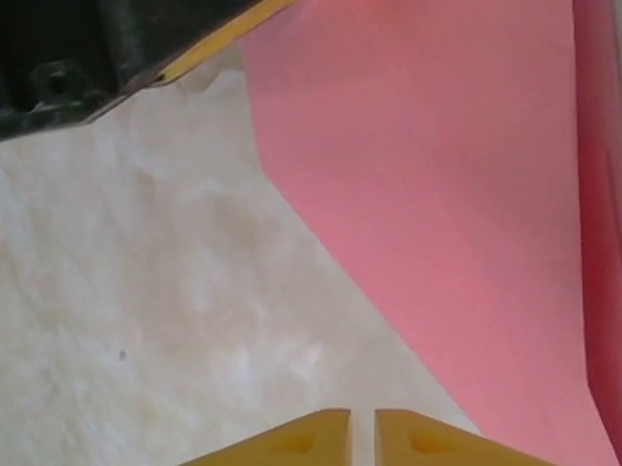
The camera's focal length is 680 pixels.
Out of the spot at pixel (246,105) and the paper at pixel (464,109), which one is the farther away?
From the camera's viewpoint, the farther of the spot at pixel (246,105) and the paper at pixel (464,109) is the spot at pixel (246,105).
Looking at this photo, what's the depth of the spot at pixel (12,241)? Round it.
The camera sees the spot at pixel (12,241) at a depth of 29 cm.
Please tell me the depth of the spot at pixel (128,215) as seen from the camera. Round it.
The spot at pixel (128,215) lies at roughly 23 cm from the camera.
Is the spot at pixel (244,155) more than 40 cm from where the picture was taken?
no
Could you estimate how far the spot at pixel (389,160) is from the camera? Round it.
From the lens, the spot at pixel (389,160) is about 15 cm away.
